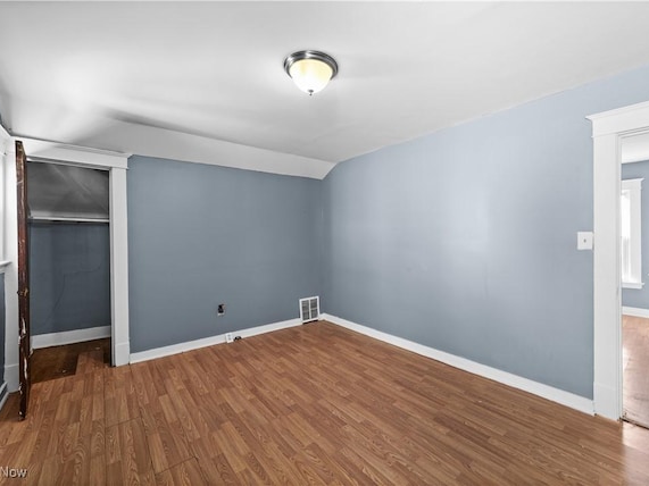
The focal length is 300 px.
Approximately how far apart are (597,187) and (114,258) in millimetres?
4255

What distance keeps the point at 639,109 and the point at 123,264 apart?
175 inches

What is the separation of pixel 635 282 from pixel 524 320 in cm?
371

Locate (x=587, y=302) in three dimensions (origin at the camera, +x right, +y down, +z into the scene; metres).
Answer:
(1.95, 0.44, 2.18)

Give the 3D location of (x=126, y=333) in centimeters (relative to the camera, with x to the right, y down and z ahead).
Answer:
(-205, 94, 311)

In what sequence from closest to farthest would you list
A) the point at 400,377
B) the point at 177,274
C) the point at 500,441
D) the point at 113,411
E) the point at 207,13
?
the point at 207,13 → the point at 500,441 → the point at 113,411 → the point at 400,377 → the point at 177,274

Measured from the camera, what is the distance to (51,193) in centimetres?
369

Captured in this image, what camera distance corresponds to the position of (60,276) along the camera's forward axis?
12.5ft

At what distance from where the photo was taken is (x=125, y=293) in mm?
3110

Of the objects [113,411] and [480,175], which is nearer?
[113,411]

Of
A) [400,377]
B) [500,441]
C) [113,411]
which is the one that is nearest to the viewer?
[500,441]

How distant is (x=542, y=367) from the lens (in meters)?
2.38

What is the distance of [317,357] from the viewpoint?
323 cm

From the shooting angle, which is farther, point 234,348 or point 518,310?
point 234,348

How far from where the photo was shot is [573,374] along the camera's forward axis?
2.23 meters

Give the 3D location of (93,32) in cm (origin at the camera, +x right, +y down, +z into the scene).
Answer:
(-121, -110, 157)

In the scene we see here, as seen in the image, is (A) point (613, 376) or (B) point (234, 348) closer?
(A) point (613, 376)

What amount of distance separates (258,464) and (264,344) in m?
1.94

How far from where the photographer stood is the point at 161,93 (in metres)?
2.26

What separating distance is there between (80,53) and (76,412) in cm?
248

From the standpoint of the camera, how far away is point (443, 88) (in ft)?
7.23

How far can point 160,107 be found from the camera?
251 cm

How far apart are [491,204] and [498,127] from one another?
2.24 ft
